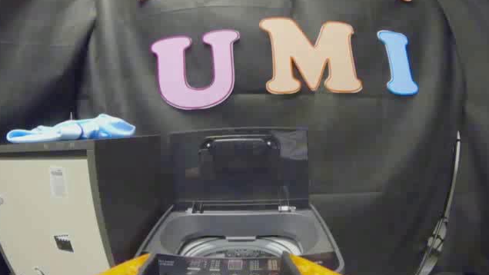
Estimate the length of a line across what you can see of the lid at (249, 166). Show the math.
True size ≈ 33.9 cm
Opposite edges: (170, 166), (307, 166)
Size in the image = 307 − 170 = 137 px
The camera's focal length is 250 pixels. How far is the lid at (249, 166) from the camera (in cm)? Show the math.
Distance = focal length × true size ÷ size in the image = 250 × 33.9 ÷ 137 = 61.9 cm
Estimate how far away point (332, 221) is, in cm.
81.5
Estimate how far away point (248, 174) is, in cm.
60.7
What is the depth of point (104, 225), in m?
0.357
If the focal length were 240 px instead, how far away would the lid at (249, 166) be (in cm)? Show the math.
Distance = focal length × true size ÷ size in the image = 240 × 33.9 ÷ 137 = 59.4 cm
